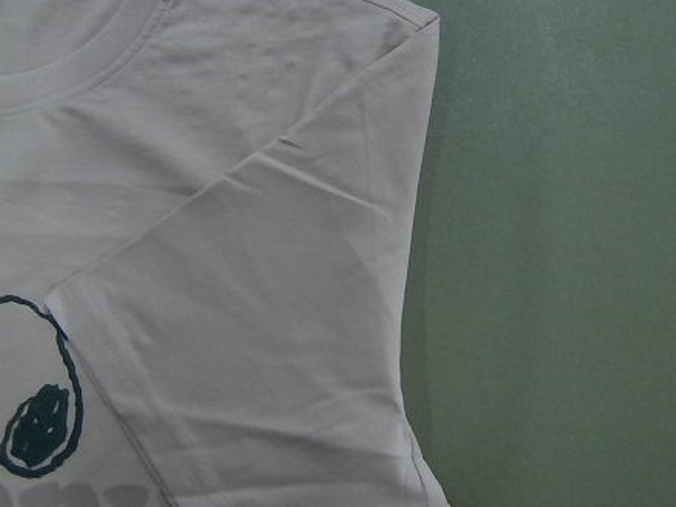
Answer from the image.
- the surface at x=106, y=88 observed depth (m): 0.331
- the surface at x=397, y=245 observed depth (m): 0.314
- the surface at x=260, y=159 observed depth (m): 0.322
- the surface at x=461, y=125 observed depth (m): 0.316
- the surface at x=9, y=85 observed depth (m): 0.335
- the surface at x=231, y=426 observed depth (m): 0.311
